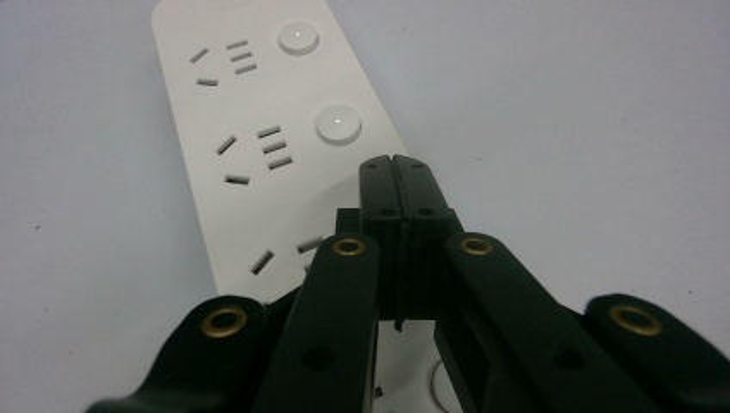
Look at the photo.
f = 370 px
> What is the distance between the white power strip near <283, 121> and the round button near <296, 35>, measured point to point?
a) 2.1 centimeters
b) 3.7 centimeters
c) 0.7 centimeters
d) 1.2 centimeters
b)
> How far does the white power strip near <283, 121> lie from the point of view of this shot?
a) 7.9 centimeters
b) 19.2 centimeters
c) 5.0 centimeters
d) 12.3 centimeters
d)
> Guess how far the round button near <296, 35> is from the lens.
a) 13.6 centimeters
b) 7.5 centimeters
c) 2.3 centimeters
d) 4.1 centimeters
a)
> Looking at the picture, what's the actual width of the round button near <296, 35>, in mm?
14 millimeters
